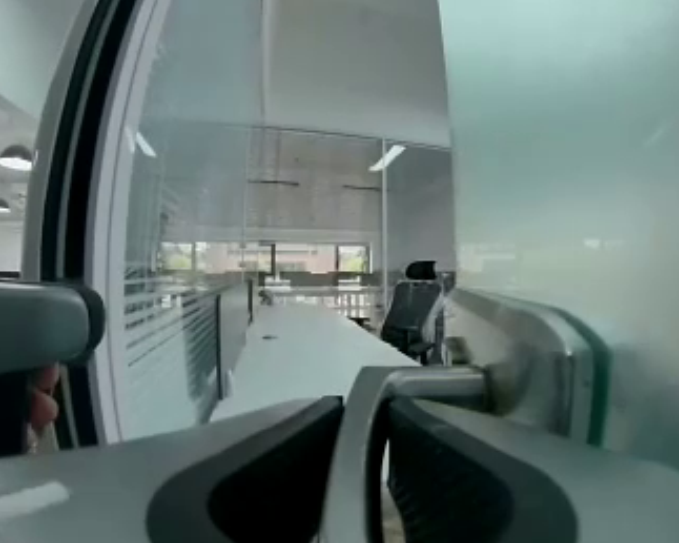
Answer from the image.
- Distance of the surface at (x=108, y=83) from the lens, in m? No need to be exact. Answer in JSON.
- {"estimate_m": 0.24}
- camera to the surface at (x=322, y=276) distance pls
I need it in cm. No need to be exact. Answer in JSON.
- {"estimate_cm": 321}
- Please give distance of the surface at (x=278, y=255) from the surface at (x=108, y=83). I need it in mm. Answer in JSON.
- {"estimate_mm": 2941}
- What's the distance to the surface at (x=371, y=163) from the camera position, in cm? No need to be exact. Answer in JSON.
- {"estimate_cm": 315}
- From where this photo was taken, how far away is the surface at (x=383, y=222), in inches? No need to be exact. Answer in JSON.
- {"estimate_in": 121}
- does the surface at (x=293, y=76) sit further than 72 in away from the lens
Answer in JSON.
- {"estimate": true}
